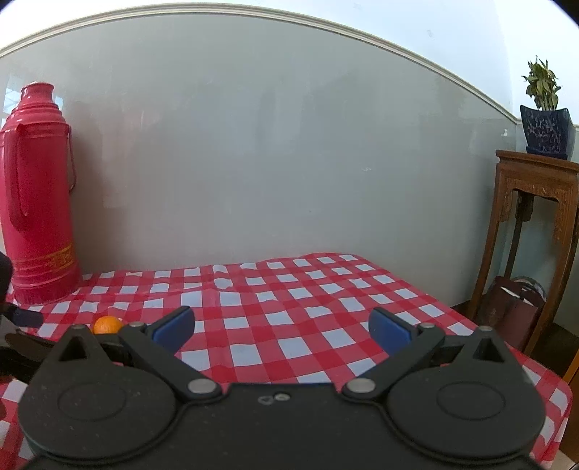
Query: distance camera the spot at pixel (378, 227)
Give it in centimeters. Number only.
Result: 64.5
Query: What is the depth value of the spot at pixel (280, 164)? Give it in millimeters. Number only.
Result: 528
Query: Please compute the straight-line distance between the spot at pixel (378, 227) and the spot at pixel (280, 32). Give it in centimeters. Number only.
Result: 51.8
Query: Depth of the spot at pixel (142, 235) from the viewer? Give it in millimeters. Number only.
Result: 474
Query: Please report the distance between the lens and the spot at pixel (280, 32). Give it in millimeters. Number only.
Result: 442
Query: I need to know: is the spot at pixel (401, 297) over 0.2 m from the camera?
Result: Yes.
